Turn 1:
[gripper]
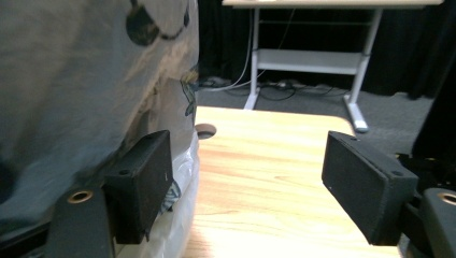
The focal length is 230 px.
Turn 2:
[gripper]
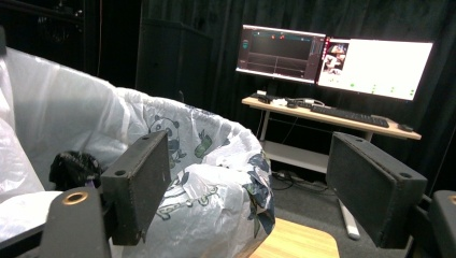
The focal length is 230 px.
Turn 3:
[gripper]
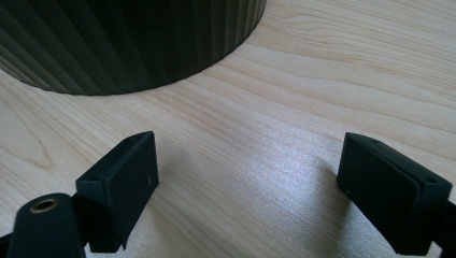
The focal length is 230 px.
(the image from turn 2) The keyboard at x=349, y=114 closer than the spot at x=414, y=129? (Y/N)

Y

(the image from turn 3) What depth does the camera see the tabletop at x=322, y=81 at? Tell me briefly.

The camera is 13 cm from the tabletop at x=322, y=81.

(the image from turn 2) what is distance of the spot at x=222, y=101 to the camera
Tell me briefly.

It's roughly 222 cm from the lens.

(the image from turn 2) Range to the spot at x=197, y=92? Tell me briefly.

Close to 198 cm.

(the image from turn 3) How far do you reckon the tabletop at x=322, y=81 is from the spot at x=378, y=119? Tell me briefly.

I'd say 3 cm.

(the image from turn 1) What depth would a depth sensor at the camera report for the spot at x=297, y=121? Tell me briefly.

Close to 42 cm.

